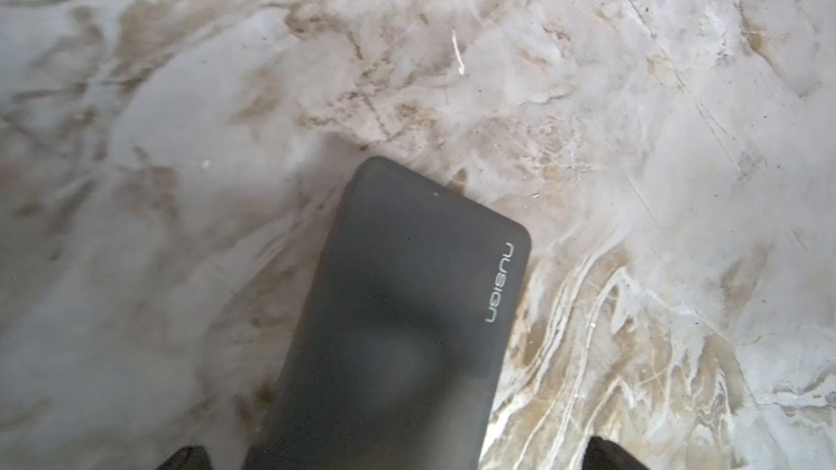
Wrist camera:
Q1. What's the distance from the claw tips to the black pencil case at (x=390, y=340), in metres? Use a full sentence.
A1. The black pencil case at (x=390, y=340) lies roughly 0.033 m from the fingertips.

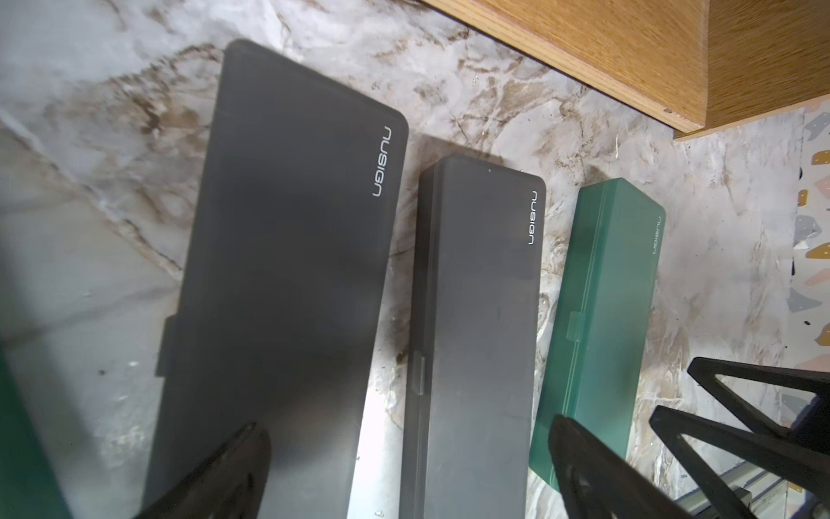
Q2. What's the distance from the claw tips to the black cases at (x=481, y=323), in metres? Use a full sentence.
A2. The black cases at (x=481, y=323) lies roughly 0.066 m from the fingertips.

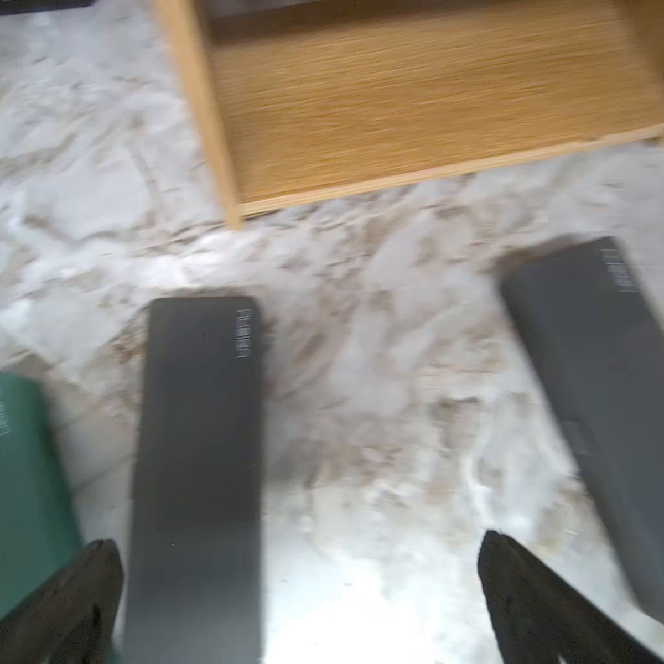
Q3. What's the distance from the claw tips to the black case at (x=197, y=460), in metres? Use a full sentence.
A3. The black case at (x=197, y=460) lies roughly 0.117 m from the fingertips.

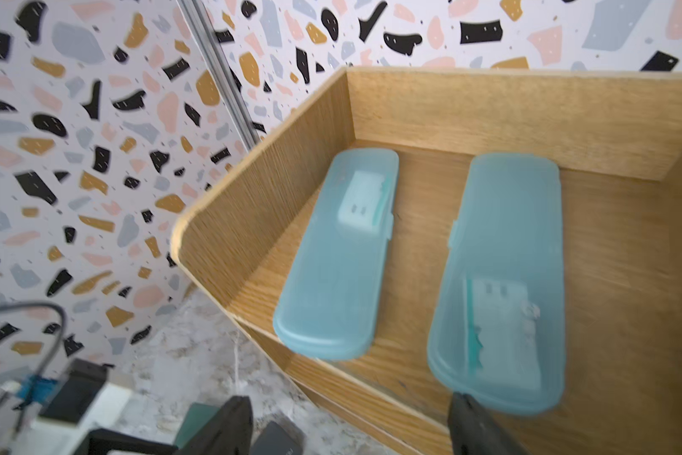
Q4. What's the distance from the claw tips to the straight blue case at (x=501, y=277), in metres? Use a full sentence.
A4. The straight blue case at (x=501, y=277) lies roughly 0.151 m from the fingertips.

